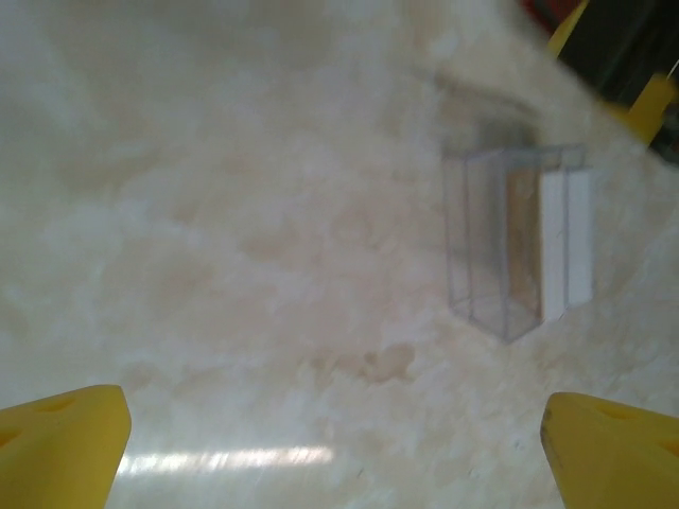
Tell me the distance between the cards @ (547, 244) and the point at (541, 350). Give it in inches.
approx 5.8 in
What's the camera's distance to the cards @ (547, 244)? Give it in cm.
Roughly 22.9 cm.
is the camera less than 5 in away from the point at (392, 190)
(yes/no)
No
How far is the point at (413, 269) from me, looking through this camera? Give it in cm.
Looks like 26.7 cm.
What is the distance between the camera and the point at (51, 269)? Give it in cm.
17.6 cm from the camera.
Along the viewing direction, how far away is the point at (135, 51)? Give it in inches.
It's roughly 7.2 in from the lens.
